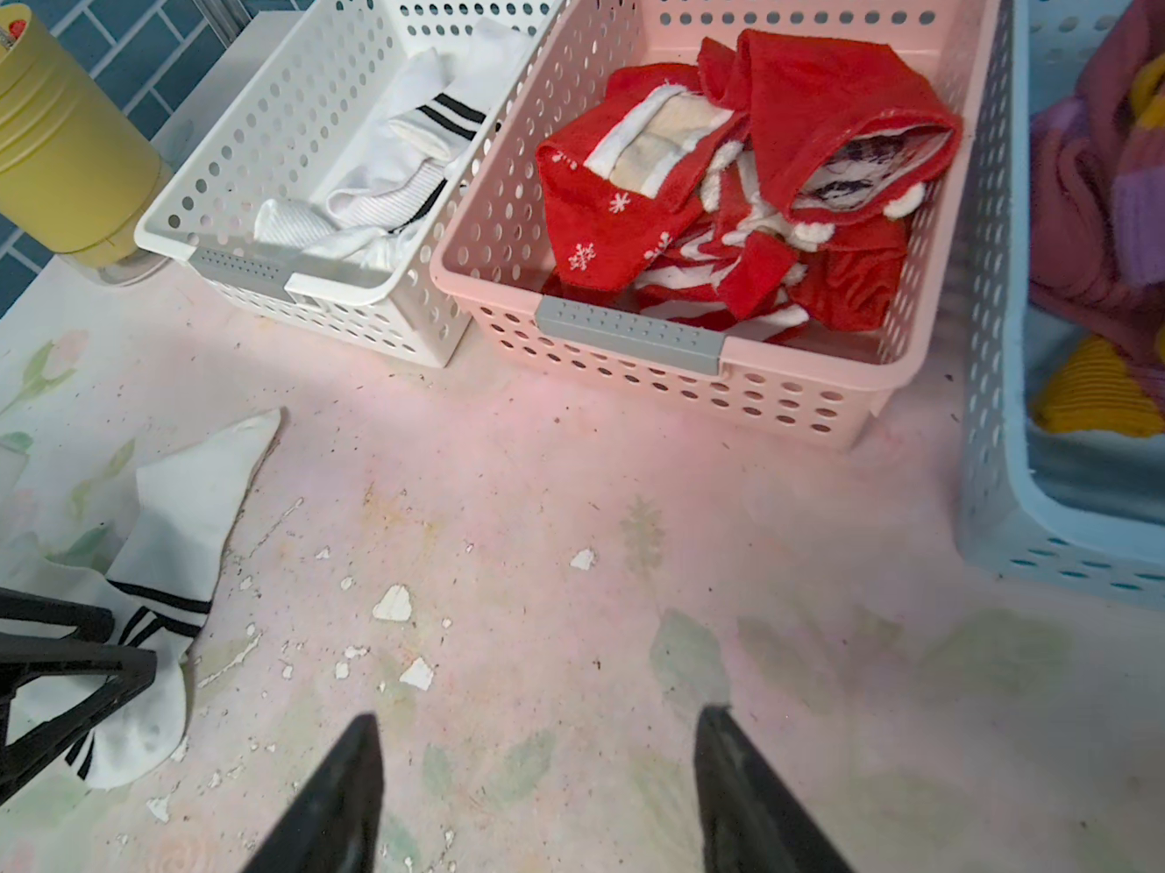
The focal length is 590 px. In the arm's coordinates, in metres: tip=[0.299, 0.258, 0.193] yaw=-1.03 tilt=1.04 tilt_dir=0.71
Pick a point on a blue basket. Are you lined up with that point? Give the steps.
Blue basket: at (1125, 528)
Where the gripper would land if lowered straight down: (646, 764)
Error right in the image ≈ 0.149 m
Error up in the image ≈ 0.053 m
Image right, in the arm's axes = (cos(yaw), sin(yaw)) = (cos(-1.03), sin(-1.03)) = (0.515, -0.857)
Image up, in the arm's axes = (-sin(yaw), cos(yaw)) = (0.857, 0.515)
Move = error right × image right + error up × image up = 0.149 × (0.515, -0.857) + 0.053 × (0.857, 0.515) = (0.122, -0.100) m
New position = tip + move = (0.299, 0.258) + (0.122, -0.100) = (0.421, 0.158) m
Distance to move = √(0.122² + (-0.100)²) = 0.158 m
Lined up (within 0.02 m)? 0.158 ≥ 0.02, so no
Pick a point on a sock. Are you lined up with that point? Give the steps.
Sock: at (441, 126)
Where the gripper would land if lowered straight down: (646, 764)
Error right in the image ≈ -0.108 m
Error up in the image ≈ 0.387 m
Image right, in the arm's axes = (cos(yaw), sin(yaw)) = (cos(-1.03), sin(-1.03)) = (0.515, -0.857)
Image up, in the arm's axes = (-sin(yaw), cos(yaw)) = (0.857, 0.515)
Move = error right × image right + error up × image up = -0.108 × (0.515, -0.857) + 0.387 × (0.857, 0.515) = (0.276, 0.292) m
New position = tip + move = (0.299, 0.258) + (0.276, 0.292) = (0.575, 0.550) m
Distance to move = √(0.276² + 0.292²) = 0.402 m
Lined up (within 0.02 m)? 0.402 ≥ 0.02, so no
